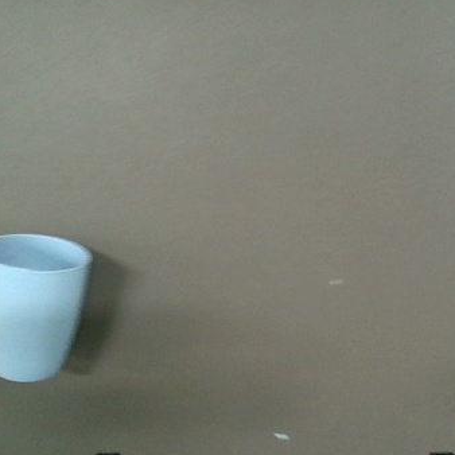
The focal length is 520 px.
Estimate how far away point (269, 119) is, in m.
0.40
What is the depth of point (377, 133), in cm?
39.6
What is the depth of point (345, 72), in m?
0.39
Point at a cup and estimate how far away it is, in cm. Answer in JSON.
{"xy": [31, 275], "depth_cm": 37.9}
